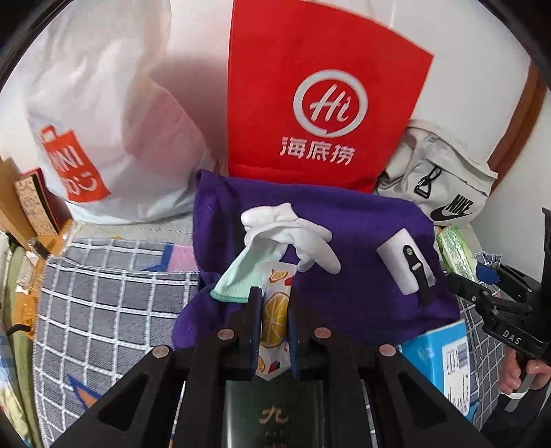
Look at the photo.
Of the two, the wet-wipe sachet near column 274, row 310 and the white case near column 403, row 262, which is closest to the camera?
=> the wet-wipe sachet
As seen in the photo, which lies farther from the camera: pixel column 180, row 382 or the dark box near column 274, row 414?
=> the dark box near column 274, row 414
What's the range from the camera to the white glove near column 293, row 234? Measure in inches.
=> roughly 8.0 inches
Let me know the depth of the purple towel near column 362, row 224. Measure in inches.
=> roughly 11.9 inches
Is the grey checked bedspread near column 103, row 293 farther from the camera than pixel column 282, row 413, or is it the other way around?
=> the grey checked bedspread near column 103, row 293
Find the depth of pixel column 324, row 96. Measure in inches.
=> roughly 7.2 inches
